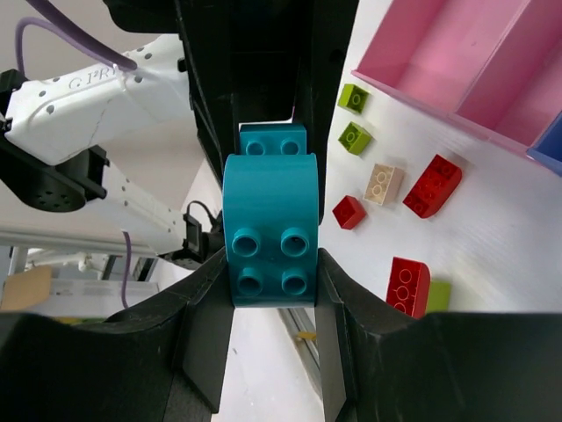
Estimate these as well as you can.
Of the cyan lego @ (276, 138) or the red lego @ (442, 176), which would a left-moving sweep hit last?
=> The cyan lego
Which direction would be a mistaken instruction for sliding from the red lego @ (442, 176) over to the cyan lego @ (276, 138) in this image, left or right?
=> Right
